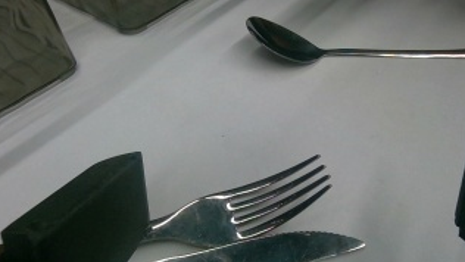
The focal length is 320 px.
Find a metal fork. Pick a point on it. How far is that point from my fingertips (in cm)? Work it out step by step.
Where the fingertips would meet: at (299, 162), depth ≈ 11.4 cm
Metal fork: at (218, 220), depth ≈ 13.3 cm
Forward = object depth - fingertip depth = 13.3 - 11.4 = 1.9 cm
Right of the fingertips ≈ -3.2 cm
Down from the fingertips ≈ 2.5 cm
Distance = √(forward² + right² + down²) = √(1.9² + (-3.2)² + 2.5²) = 4.5 cm
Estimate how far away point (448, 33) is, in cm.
24.1
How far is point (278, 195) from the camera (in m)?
0.14
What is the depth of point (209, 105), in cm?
17.5
